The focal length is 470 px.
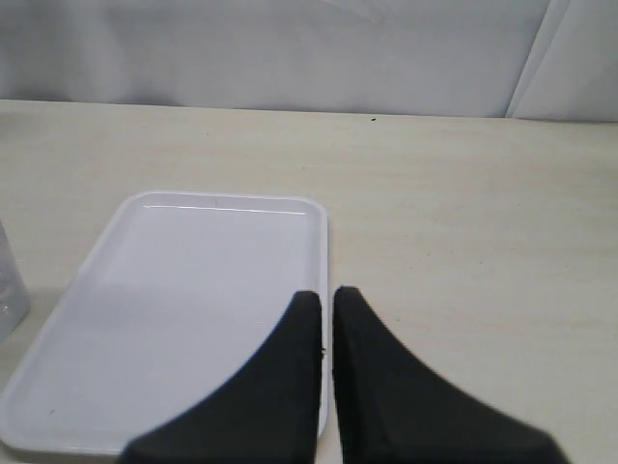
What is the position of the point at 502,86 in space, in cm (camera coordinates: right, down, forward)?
(26.1, -17.0, 64.4)

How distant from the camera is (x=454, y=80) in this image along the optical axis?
643 mm

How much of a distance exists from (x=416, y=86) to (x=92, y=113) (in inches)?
17.59

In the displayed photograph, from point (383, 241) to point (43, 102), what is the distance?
538mm

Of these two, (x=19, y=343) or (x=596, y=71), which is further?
(x=596, y=71)

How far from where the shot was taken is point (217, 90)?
67.4 centimetres

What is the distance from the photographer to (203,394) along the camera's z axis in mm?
307

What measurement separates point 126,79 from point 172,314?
43.6 centimetres

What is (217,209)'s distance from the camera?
473mm

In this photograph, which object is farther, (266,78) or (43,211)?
(266,78)

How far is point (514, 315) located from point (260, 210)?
0.245 m

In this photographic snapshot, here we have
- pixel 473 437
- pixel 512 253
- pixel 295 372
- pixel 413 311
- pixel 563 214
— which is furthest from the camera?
pixel 563 214

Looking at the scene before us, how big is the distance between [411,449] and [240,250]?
37.9 cm

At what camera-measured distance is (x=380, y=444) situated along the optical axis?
2.08 inches

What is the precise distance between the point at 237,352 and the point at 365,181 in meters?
0.265

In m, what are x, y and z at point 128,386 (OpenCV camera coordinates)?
(-0.116, 0.112, 0.311)

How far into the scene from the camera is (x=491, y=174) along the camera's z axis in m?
0.554

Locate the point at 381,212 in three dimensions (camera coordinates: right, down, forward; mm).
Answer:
(75, -1, 484)

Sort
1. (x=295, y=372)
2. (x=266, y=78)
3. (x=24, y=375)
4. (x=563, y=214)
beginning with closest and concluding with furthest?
1. (x=295, y=372)
2. (x=24, y=375)
3. (x=563, y=214)
4. (x=266, y=78)

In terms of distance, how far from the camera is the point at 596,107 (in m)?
0.655

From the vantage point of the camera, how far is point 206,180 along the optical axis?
1.720ft

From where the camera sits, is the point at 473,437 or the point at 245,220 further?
the point at 245,220

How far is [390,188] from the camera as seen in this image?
1.716ft
